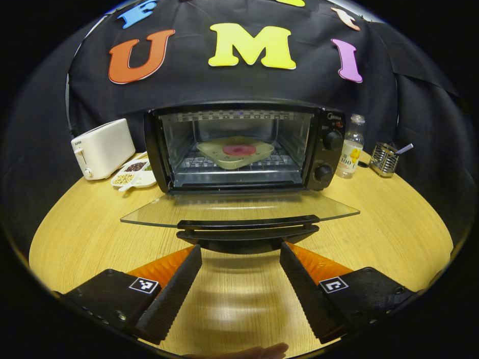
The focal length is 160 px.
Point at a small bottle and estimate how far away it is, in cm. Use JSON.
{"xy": [351, 147], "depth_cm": 30.7}
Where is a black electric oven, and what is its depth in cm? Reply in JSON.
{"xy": [244, 145], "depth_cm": 35.7}
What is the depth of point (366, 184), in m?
0.32
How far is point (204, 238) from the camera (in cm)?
13.1
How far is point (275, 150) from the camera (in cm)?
35.6
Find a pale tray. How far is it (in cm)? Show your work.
Pixel: (219, 158)
Edge pixels: (206, 156), (274, 148)
Size in pixels = sqrt((274 - 206)^2 + (156 - 148)^2) = 68 px
True size: about 14.1 cm
Distance from the camera = focal length * true size / size in pixels = 160 * 14.1 / 68 = 33.2 cm
